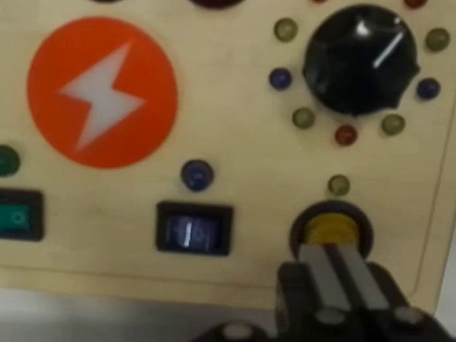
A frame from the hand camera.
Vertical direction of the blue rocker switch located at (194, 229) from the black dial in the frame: down
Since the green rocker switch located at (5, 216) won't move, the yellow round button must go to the left in the image to meet it.
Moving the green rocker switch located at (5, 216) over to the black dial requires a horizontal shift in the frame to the right.
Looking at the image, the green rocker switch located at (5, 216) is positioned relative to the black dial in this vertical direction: down.
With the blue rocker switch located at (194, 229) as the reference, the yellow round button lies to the right in the picture.
